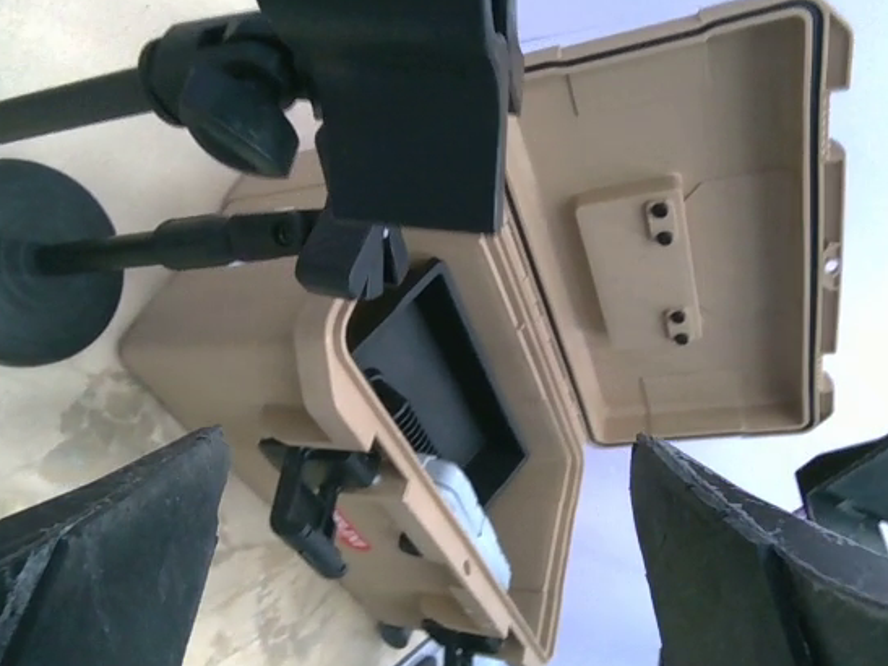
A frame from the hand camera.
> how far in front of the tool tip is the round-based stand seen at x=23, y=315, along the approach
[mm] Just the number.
163
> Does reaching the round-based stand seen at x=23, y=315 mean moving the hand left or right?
left
